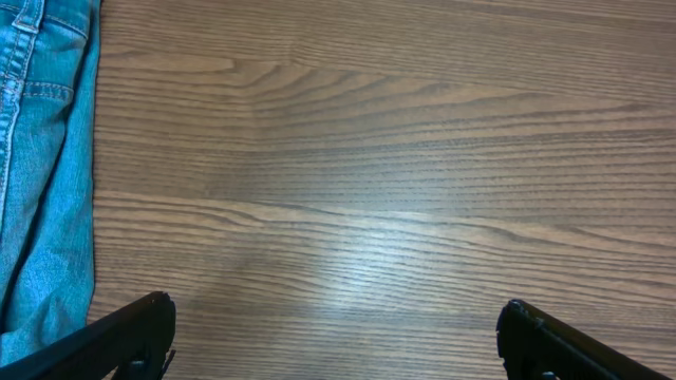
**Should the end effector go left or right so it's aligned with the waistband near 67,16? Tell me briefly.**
Going by the photo, left.

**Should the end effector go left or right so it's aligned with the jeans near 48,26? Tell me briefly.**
Going by the photo, left.

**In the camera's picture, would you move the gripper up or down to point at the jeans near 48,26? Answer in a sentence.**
Go up to aim at the jeans near 48,26.

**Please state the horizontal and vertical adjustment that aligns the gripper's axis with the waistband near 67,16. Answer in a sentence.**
Go 198 millimetres to the left and 78 millimetres up.

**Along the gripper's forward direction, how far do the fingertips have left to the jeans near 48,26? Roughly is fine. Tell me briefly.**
Looks like 193 millimetres.

